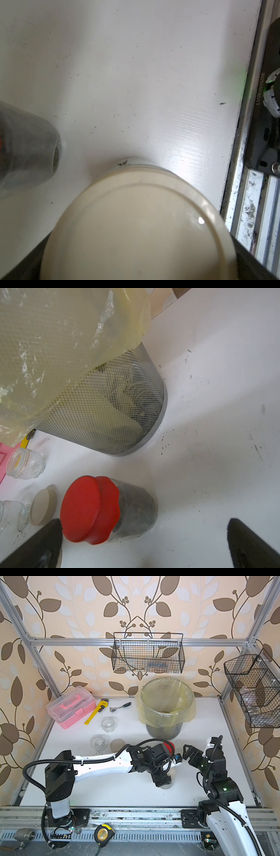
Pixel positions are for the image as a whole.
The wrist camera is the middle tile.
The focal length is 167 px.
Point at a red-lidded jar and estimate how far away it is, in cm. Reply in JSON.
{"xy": [107, 510], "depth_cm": 18.1}
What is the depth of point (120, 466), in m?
0.342
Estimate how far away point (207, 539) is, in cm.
21.7
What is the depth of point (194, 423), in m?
0.288
